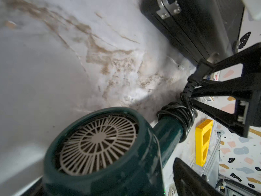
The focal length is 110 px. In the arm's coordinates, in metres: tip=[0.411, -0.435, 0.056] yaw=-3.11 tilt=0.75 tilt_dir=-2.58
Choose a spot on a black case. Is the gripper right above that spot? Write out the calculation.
Black case: at (194, 28)
Spot straight below the gripper: (102, 148)
Offset right in the image ~ 0.104 m
Offset up in the image ~ 0.127 m
Image right, in the arm's axes = (cos(yaw), sin(yaw)) = (cos(-3.11), sin(-3.11)) = (-1.000, -0.032)
Image up, in the arm's axes = (-sin(yaw), cos(yaw)) = (0.032, -1.000)
Move = offset right * image right + offset up * image up = 0.104 * (-1.000, -0.032) + 0.127 * (0.032, -1.000) = (-0.100, -0.130) m
Goal = tip + move = (0.411, -0.435) + (-0.100, -0.130) = (0.311, -0.565) m
Distance to move = sqrt((-0.100)**2 + (-0.130)**2) = 0.164 m
Lined up (within 0.02 m)? 0.164 >= 0.02, so no
